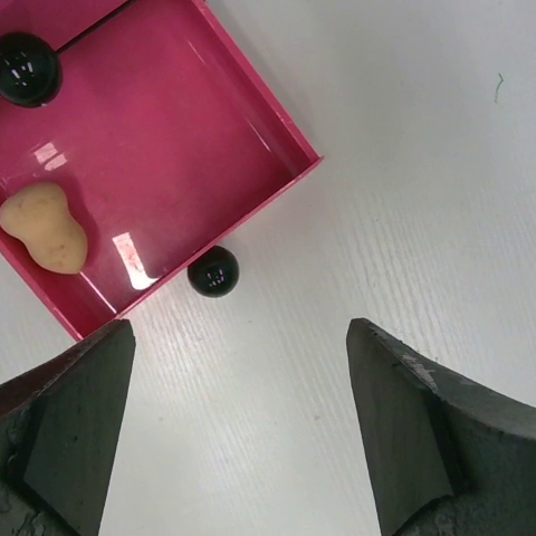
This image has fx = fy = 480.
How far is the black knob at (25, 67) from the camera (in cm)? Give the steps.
True size: about 2.8 cm
Opposite edges: (9, 99), (40, 38)
Size in pixels = sqrt((40 - 9)^2 + (99 - 38)^2) = 68 px
Distance = focal length * true size / size in pixels = 480 * 2.8 / 68 = 19.8 cm
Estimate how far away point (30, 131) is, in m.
0.29
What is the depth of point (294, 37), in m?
0.29
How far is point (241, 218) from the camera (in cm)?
27.4
